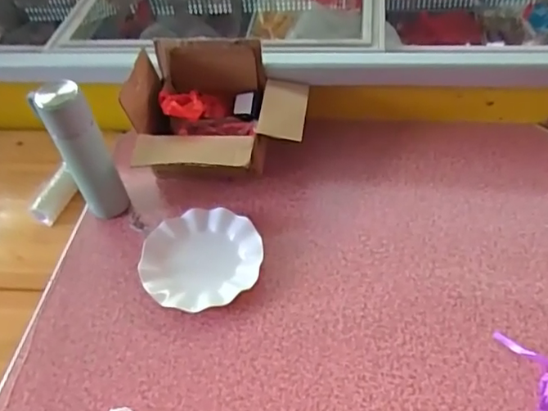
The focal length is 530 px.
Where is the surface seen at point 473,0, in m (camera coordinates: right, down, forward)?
(0.534, -0.549, 1.434)

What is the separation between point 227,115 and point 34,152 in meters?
0.410

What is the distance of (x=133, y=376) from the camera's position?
0.708 m

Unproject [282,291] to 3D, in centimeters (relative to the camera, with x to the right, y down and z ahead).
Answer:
(1.2, 12.4, 77.1)

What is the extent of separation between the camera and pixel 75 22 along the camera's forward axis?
103.2 cm

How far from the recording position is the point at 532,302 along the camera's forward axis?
2.387 ft

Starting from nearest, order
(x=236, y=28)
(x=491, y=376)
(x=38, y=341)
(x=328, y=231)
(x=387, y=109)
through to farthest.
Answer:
(x=491, y=376) < (x=38, y=341) < (x=328, y=231) < (x=387, y=109) < (x=236, y=28)

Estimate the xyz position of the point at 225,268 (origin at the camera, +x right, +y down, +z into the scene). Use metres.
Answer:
(-0.073, 0.093, 0.797)

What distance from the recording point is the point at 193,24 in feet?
4.950

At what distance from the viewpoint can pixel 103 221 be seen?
885 millimetres

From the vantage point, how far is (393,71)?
94.2 centimetres

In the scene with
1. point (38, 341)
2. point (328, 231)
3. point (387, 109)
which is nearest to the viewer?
point (38, 341)

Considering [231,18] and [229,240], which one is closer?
[229,240]

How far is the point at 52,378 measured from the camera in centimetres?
71.1

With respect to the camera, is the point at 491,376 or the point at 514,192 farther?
the point at 514,192

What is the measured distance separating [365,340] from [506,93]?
509 mm

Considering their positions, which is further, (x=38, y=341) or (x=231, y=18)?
(x=231, y=18)

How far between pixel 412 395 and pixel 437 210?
0.305 metres

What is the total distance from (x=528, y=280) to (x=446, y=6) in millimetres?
975

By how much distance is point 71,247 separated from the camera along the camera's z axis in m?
0.849

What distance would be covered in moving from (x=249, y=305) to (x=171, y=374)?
5.50 inches

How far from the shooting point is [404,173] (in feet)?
2.967

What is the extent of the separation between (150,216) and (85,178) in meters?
0.128
